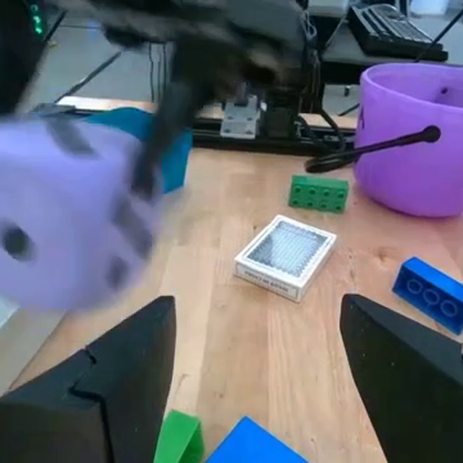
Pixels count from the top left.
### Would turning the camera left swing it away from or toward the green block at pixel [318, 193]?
away from

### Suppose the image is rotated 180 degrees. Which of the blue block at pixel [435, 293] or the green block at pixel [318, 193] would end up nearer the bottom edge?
the green block

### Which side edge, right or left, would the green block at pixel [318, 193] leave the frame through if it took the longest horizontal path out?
left

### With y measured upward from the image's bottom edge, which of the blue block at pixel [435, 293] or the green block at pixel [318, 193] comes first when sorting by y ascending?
the blue block

